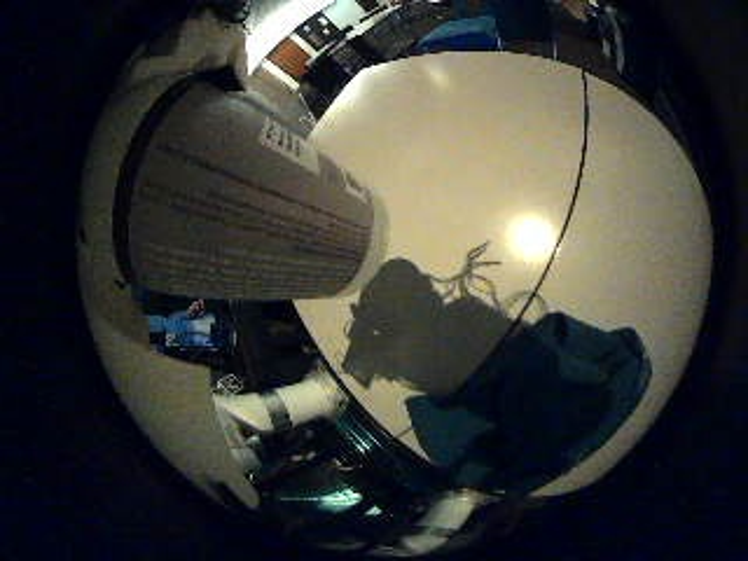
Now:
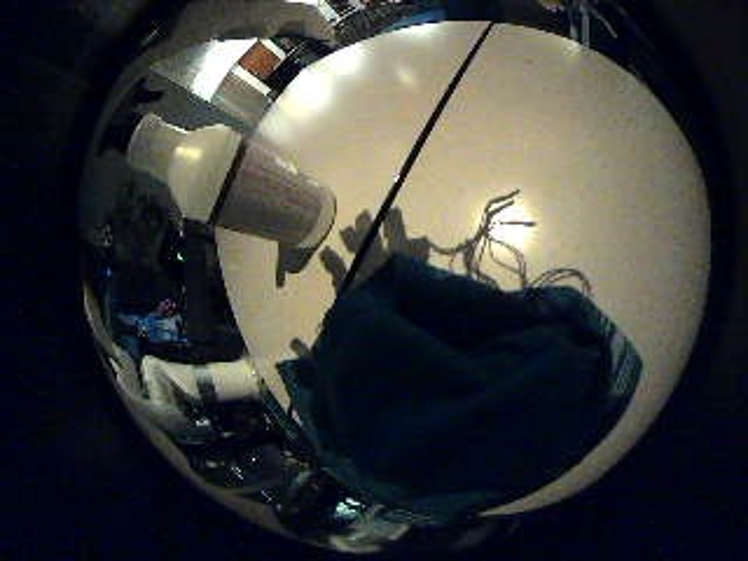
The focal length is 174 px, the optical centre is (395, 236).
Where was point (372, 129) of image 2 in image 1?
[517, 188]
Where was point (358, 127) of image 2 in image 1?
[499, 178]
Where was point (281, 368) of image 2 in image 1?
[413, 402]
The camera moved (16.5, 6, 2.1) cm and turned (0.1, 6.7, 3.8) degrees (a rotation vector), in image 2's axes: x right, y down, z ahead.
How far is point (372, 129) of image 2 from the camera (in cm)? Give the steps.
Match in image 1: (517, 188)
Lens distortion: too large to triangulate
Estimated depth ≈ 19.9 cm
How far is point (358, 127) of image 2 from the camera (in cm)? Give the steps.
Match in image 1: (499, 178)
Lens distortion: too large to triangulate
Estimated depth ≈ 21.2 cm
